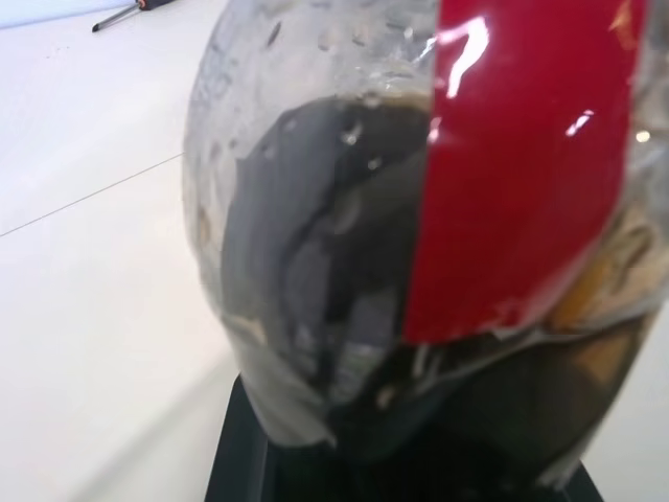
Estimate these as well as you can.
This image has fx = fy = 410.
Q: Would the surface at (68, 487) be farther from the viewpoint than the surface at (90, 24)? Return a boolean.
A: false
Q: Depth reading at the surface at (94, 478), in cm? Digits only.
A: 13.6
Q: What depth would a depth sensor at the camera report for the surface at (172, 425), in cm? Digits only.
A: 14.8
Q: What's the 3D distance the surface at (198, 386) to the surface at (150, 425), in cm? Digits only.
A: 2.1
